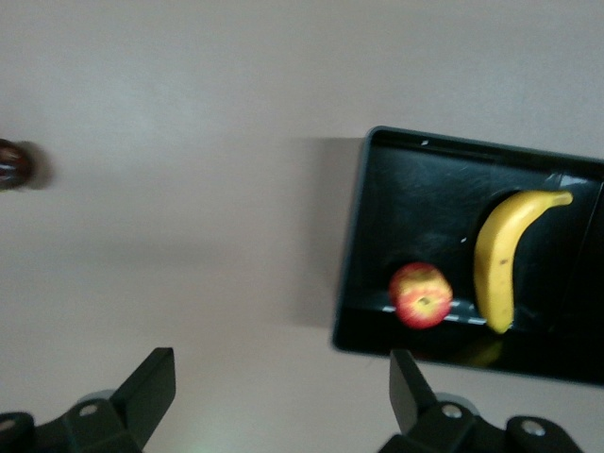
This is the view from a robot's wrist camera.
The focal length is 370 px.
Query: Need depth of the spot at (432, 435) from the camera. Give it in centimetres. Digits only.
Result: 9.3
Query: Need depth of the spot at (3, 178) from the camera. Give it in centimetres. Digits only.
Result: 42.0
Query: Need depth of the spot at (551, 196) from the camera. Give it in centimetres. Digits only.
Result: 42.3
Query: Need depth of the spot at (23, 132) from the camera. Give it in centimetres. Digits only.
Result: 45.4
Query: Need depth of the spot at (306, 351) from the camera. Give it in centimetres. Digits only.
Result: 51.7
